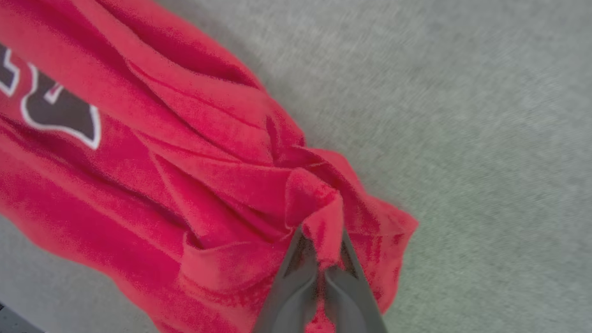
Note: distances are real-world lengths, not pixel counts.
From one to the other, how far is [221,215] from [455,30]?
0.12 m

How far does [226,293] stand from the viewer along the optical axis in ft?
0.42

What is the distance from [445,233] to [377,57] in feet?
0.26

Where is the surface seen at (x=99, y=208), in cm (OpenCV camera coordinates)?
(-8.7, 1.9, 14.5)

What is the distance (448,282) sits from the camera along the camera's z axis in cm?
13.2

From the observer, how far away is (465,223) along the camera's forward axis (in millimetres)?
129

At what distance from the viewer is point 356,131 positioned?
13.2 cm

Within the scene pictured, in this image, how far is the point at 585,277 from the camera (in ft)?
0.41

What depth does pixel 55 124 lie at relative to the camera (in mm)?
147

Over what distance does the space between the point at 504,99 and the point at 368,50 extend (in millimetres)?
59

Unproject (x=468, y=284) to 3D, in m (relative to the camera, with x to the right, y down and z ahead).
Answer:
(0.075, 0.051, 0.131)

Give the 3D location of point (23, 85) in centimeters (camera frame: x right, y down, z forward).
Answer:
(-12.5, -3.7, 15.0)

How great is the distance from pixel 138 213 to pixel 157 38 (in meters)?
0.07

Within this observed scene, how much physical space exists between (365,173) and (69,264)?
0.536ft

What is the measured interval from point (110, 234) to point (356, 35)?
0.14 m

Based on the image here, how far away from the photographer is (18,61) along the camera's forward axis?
0.488 ft

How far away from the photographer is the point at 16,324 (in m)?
0.42

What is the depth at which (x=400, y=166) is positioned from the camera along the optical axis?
131 mm
